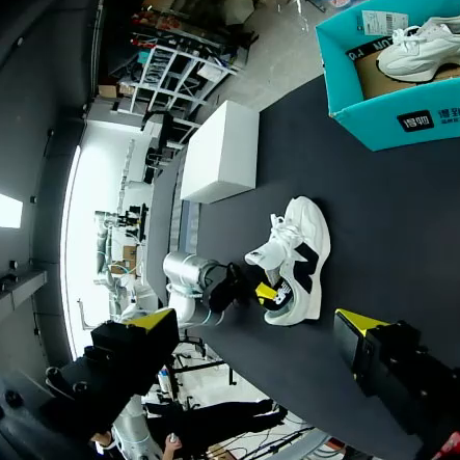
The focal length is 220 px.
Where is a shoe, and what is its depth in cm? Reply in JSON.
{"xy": [293, 258], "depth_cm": 43.8}
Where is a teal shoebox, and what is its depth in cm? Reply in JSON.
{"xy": [399, 126], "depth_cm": 26.9}
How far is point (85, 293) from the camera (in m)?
3.525
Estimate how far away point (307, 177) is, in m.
0.531
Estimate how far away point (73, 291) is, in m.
3.372
